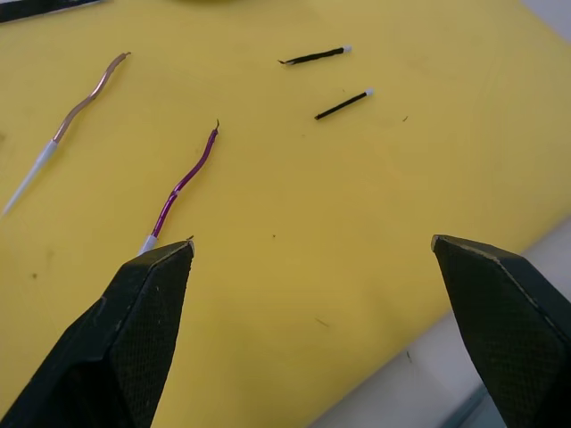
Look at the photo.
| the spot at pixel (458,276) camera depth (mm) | 91 |
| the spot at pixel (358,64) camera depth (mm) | 256 |
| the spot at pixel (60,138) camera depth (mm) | 190 |
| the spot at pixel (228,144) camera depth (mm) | 208 |
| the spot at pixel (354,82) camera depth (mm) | 248 |
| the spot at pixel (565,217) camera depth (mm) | 233 |
